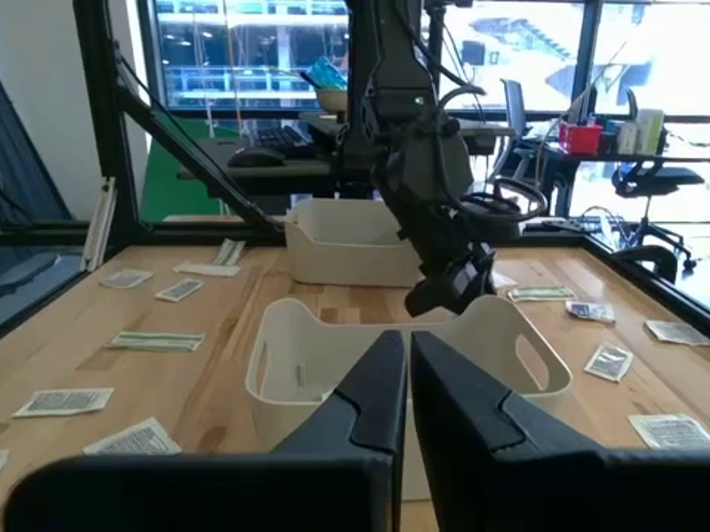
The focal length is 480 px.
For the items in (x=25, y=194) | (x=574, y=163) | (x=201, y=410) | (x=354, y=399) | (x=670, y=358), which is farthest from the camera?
(x=25, y=194)

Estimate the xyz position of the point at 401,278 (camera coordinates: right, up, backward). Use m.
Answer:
(0.059, -0.016, -0.601)

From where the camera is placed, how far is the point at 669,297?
1.823 feet

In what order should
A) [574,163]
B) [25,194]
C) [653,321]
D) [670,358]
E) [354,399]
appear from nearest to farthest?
[354,399], [670,358], [653,321], [574,163], [25,194]

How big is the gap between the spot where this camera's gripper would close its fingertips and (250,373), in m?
0.197

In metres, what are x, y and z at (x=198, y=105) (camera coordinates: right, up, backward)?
(-1.170, 1.205, -3.614)

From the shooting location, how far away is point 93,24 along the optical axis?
2.167 feet

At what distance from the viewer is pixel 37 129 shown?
333.5cm

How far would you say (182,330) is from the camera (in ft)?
1.650

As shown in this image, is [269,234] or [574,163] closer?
[269,234]

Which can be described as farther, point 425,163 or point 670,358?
point 670,358

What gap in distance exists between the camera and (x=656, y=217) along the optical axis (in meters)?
3.546

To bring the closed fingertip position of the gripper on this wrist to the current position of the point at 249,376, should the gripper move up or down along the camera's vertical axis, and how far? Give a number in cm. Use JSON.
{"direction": "down", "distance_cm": 4.5}

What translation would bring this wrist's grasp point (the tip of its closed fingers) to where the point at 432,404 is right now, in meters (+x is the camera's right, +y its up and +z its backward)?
(0.000, -0.005, 0.027)

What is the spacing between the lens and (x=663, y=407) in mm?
381

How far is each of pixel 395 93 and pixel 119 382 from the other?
0.360 metres

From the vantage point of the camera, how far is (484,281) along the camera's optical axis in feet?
1.571

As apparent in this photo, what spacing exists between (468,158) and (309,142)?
0.834 metres

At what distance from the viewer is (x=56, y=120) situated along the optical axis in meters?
3.313

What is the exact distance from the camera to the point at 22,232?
783mm

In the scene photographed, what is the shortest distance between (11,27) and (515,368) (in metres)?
3.963

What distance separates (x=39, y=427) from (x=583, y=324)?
514mm

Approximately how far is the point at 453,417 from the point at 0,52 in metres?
4.132

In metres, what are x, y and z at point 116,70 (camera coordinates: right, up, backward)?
(-0.339, 0.279, -0.684)

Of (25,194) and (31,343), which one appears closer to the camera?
(31,343)

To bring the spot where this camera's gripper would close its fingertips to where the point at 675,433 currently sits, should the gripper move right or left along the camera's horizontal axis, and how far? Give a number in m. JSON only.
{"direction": "right", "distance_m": 0.227}

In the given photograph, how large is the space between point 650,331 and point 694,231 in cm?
374.1
